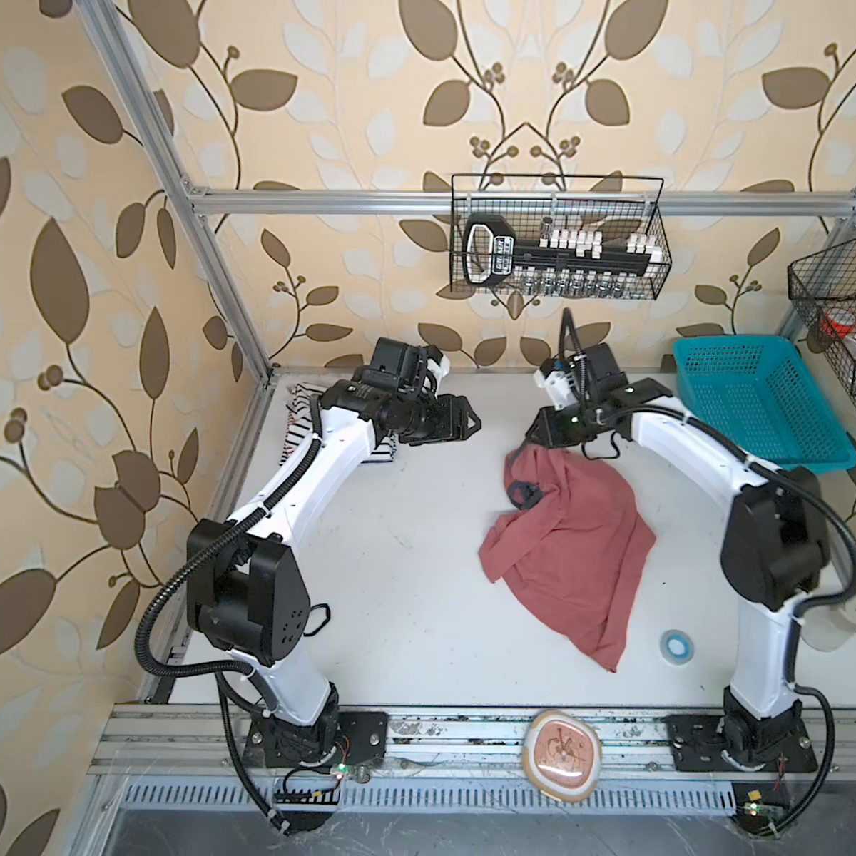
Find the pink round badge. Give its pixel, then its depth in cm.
(562, 754), 71.9 cm
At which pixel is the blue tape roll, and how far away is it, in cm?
(676, 645), 84.3 cm
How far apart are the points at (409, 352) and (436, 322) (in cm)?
48.6
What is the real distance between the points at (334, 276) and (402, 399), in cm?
49.0
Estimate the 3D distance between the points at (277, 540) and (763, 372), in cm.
110.8
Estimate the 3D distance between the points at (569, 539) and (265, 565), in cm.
57.9
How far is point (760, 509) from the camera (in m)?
0.51
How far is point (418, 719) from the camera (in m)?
0.79
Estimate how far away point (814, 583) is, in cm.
55.9
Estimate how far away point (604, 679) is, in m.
0.82
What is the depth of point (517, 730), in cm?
76.8
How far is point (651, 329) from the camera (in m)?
1.18
